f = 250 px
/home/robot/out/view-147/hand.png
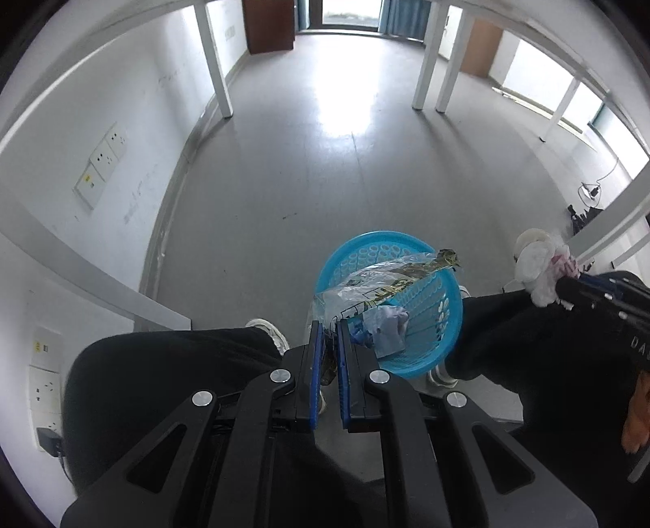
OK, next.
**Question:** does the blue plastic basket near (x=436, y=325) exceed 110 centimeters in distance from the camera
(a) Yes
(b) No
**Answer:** b

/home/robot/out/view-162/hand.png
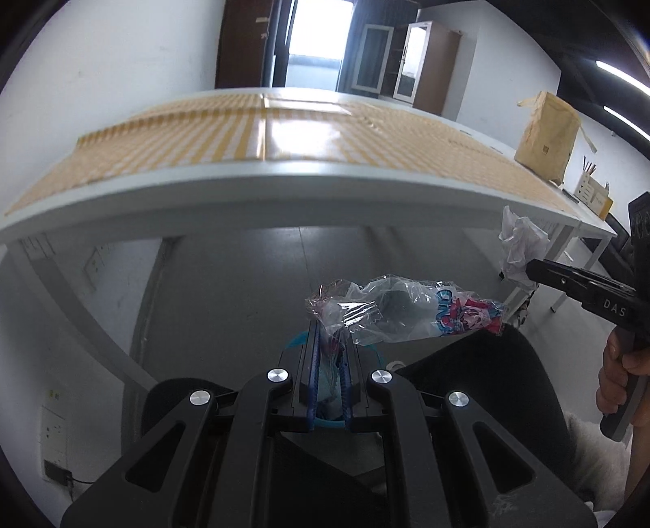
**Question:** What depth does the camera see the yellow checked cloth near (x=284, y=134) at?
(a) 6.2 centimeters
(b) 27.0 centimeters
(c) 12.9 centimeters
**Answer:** b

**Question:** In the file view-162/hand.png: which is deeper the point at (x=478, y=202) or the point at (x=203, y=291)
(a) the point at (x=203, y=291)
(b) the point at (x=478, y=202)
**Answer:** a

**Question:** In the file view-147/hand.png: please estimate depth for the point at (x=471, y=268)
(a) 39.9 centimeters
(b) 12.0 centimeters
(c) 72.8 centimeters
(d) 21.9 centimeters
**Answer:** c

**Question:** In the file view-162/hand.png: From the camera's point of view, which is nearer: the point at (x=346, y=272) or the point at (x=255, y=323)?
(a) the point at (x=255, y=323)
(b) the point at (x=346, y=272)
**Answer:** a

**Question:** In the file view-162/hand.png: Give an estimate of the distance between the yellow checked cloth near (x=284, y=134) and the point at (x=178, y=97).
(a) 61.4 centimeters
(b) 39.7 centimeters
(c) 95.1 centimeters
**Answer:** c

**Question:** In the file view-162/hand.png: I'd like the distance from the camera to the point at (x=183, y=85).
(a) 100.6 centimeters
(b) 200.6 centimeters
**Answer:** a

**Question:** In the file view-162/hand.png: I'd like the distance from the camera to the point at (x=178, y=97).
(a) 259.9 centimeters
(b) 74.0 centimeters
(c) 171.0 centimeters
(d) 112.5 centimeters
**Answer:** b

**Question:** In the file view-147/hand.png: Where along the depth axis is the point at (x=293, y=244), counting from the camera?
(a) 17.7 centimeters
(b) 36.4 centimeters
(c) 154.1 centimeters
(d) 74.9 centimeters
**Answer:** d

